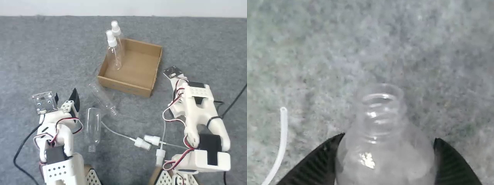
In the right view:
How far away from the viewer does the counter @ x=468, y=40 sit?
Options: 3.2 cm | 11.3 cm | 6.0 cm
11.3 cm
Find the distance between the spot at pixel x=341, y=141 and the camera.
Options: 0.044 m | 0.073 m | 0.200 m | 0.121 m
0.121 m
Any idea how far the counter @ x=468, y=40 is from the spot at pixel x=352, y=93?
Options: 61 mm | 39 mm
61 mm
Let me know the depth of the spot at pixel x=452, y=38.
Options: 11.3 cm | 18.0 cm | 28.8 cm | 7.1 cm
11.3 cm
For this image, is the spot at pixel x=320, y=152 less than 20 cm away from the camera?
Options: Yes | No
Yes
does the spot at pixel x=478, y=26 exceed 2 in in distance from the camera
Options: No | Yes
Yes
